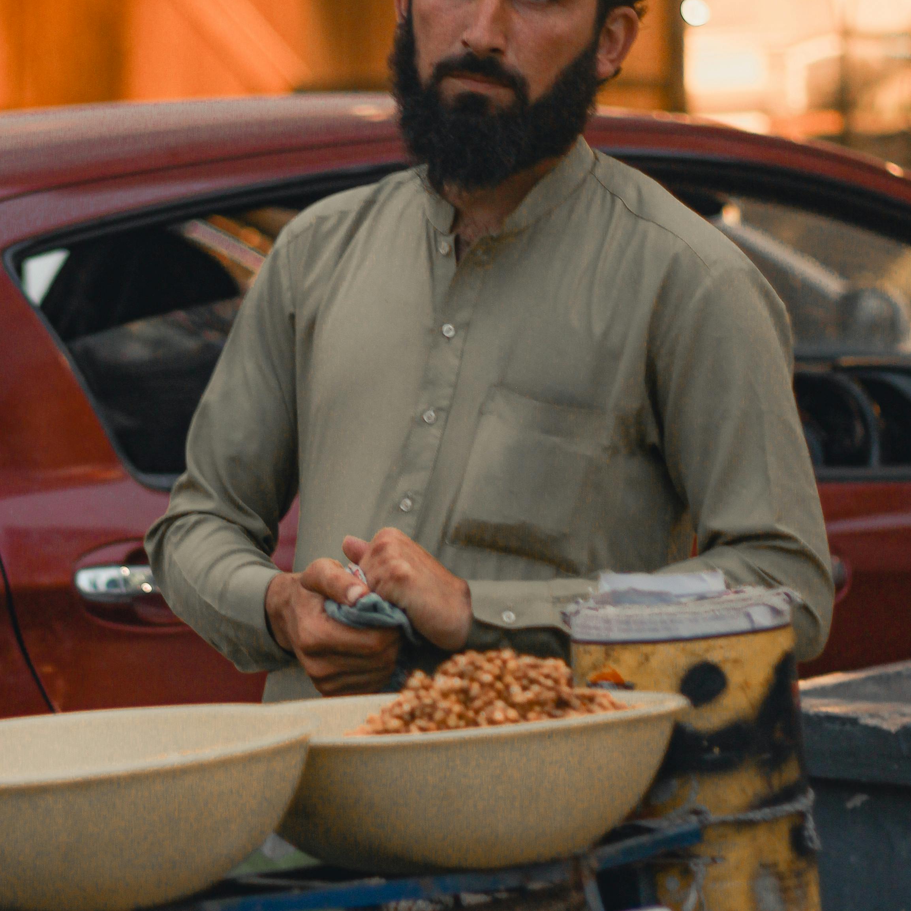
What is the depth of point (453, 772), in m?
2.00
